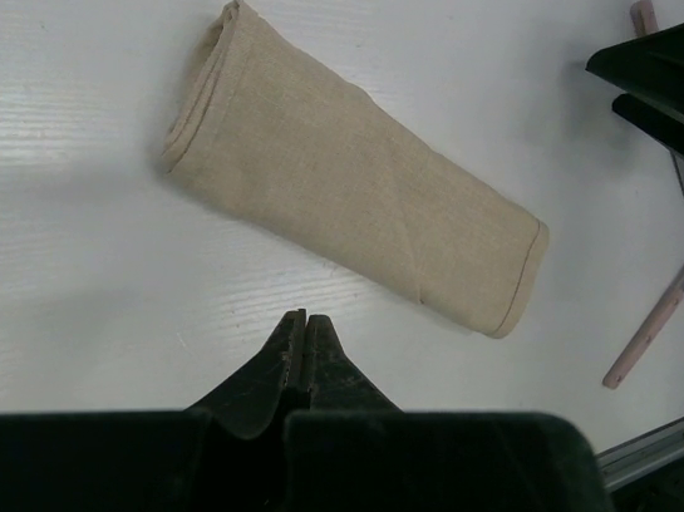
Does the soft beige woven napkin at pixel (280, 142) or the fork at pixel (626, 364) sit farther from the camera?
The fork.

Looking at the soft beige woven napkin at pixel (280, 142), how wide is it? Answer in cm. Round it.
Approx. 9 cm.

